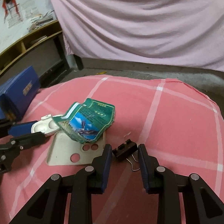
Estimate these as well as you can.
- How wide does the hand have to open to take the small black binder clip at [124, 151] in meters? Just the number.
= 0.015
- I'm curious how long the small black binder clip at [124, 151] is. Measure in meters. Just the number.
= 0.026
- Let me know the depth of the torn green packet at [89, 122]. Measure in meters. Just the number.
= 0.140
